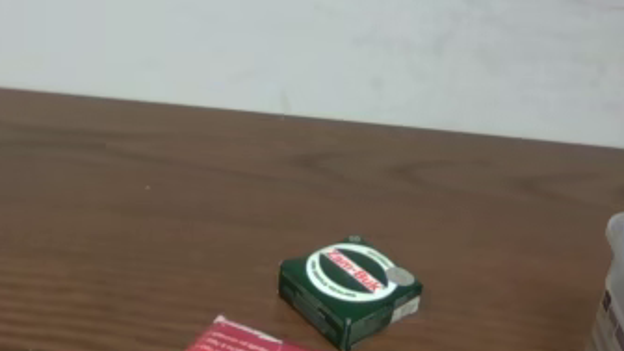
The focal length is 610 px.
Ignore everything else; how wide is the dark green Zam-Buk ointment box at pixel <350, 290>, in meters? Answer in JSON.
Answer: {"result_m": 0.062}
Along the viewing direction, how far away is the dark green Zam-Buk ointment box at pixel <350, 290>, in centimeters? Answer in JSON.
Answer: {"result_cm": 34.7}
